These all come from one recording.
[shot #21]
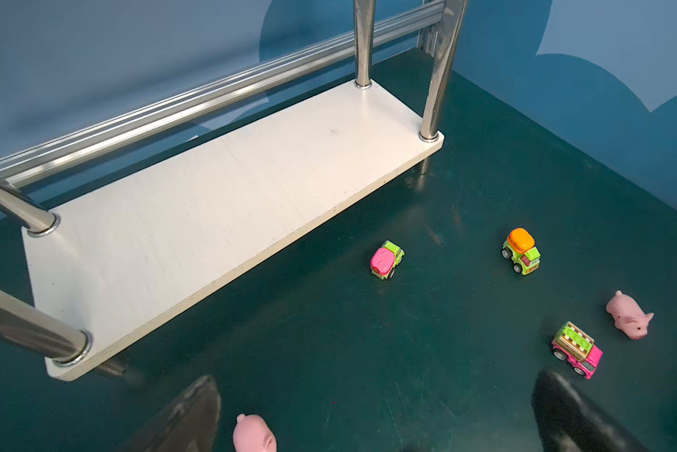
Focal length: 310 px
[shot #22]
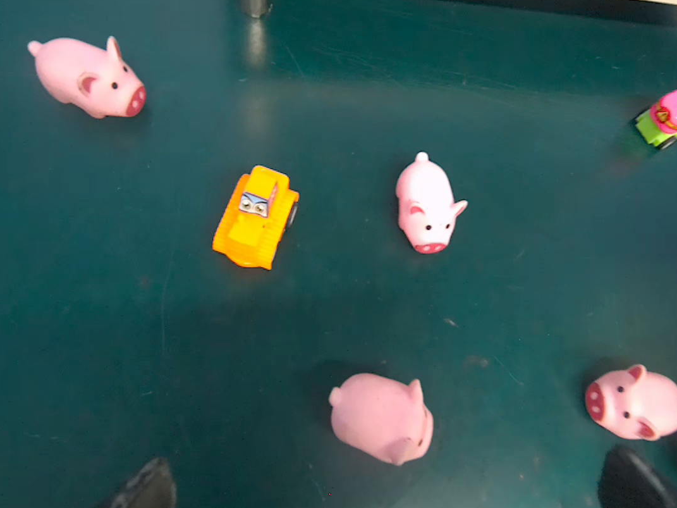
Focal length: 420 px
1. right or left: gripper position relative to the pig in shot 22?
right
